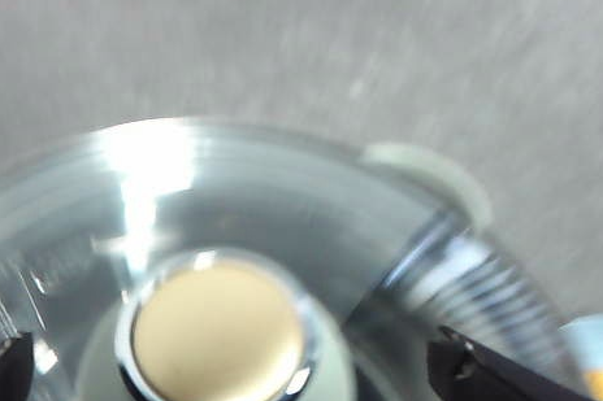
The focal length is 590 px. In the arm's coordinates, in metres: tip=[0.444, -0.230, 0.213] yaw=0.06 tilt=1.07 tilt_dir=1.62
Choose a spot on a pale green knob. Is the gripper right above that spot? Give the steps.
Pale green knob: at (215, 386)
Going straight down, the gripper lands at: (234, 355)
Offset right in the picture ~ -0.004 m
Offset up in the picture ~ -0.008 m
Picture right, in the arm's axes = (cos(yaw), sin(yaw)) = (cos(0.06), sin(0.06)) = (0.998, 0.060)
Picture up, in the arm's axes = (-sin(yaw), cos(yaw)) = (-0.060, 0.998)
Move = offset right * picture right + offset up * picture up = -0.004 * (0.998, 0.060) + (-0.008) * (-0.060, 0.998) = (-0.004, -0.008) m
Goal = tip + move = (0.444, -0.230) + (-0.004, -0.008) = (0.440, -0.238) m
Length of the move = sqrt((-0.004)**2 + (-0.008)**2) = 0.009 m
Lined up (within 0.02 m)? 0.009 < 0.02, so yes
